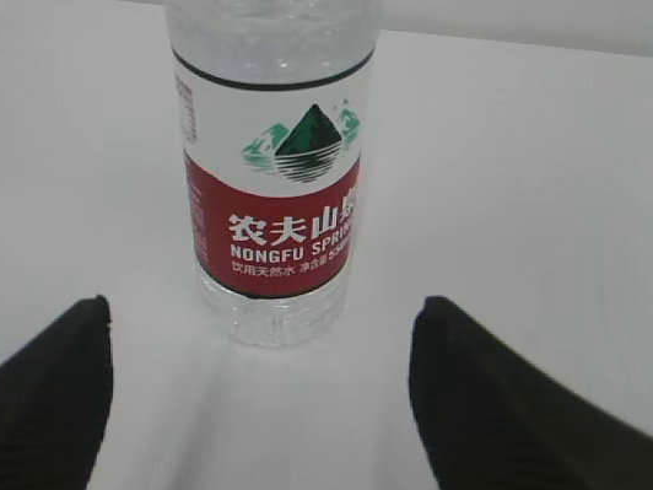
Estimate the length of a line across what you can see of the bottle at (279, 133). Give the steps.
Real span ~ 5.6 cm
Edge pixels: (183, 133), (360, 133)
Apparent span = 360 - 183 = 177 px
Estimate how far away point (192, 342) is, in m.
0.247
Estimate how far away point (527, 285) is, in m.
0.269
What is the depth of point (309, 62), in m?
0.161
